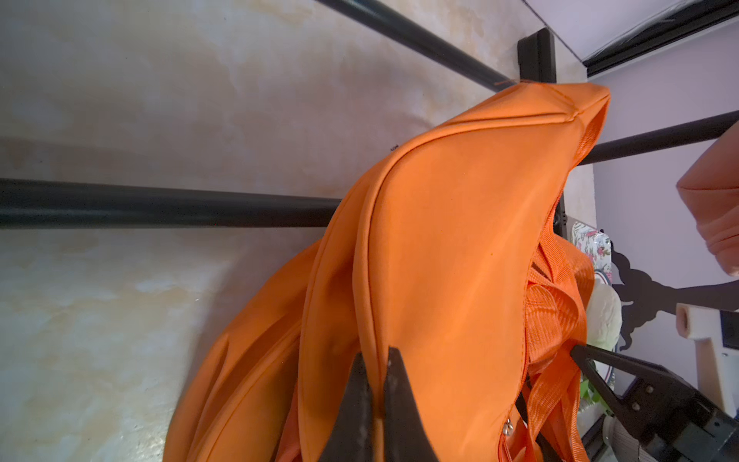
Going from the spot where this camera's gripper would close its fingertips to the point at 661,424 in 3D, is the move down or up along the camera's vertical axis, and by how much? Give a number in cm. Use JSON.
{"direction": "down", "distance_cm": 12.8}

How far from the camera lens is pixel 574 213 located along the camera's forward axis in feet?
1.687

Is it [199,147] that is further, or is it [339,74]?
[339,74]

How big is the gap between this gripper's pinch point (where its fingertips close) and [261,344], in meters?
0.073

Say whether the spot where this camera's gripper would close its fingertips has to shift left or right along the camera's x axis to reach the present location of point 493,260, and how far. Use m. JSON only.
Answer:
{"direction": "right", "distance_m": 0.058}

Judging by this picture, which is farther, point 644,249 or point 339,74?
point 644,249

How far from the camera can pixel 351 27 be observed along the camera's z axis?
8.90 inches

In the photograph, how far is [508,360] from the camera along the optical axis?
6.14 inches

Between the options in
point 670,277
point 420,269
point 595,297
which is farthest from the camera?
point 670,277

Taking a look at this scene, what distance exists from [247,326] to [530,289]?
256 millimetres

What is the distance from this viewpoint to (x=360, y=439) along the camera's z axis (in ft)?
0.197

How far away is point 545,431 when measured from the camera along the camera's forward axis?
291mm

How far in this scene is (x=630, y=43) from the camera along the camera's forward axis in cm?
57.8

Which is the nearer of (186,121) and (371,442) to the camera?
(371,442)

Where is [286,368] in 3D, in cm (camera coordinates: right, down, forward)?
(-4.5, 7.2, 13.5)

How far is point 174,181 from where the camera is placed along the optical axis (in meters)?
0.151

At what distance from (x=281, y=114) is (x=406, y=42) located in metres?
0.143

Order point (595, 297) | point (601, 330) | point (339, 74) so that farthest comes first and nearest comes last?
point (595, 297) > point (601, 330) > point (339, 74)

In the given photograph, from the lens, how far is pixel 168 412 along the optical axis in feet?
0.477

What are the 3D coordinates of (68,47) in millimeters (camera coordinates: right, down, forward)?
(-152, -81, 129)

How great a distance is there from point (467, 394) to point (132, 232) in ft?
0.634

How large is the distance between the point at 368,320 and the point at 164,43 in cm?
18.8

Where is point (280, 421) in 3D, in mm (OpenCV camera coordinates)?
(-49, 99, 137)

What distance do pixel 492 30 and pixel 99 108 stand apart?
437 mm

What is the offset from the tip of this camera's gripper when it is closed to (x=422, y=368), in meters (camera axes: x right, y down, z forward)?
(0.020, 0.003, 0.006)

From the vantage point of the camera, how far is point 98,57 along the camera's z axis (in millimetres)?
135
